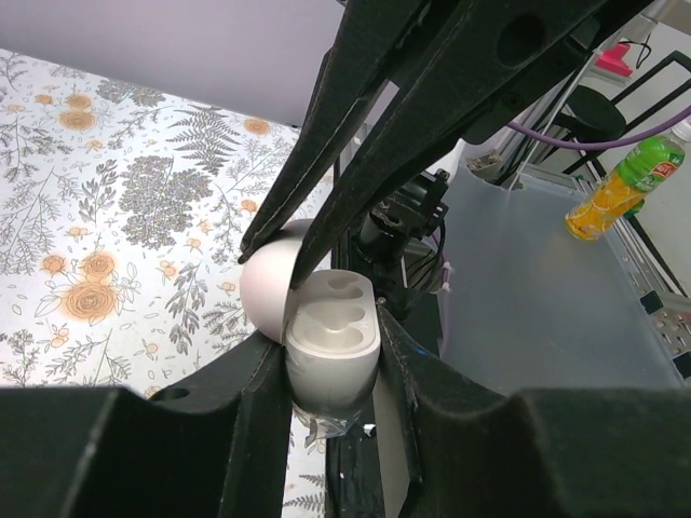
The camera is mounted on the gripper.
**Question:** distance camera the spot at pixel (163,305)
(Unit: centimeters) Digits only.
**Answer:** 41.5

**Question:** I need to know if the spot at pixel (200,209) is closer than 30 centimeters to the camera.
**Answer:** Nope

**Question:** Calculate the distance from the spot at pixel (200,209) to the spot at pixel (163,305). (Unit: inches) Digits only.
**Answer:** 5.5

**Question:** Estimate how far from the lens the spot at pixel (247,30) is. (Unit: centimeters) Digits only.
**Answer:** 60.6

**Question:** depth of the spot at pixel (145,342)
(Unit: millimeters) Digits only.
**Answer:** 387

